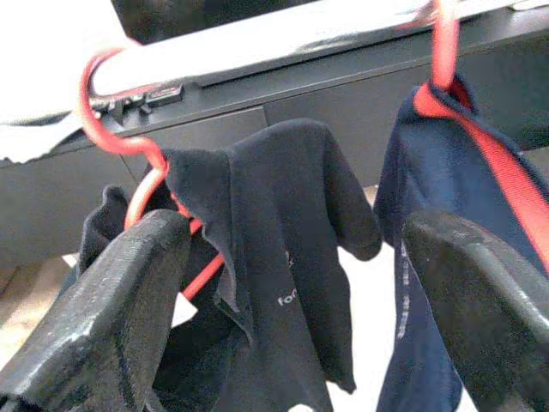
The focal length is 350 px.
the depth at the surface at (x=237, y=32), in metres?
0.150 metres
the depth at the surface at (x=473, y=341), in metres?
0.073 metres
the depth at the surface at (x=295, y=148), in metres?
0.322 metres
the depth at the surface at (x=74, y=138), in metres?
0.806 metres
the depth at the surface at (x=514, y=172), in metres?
0.160 metres
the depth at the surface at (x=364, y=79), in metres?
0.746 metres
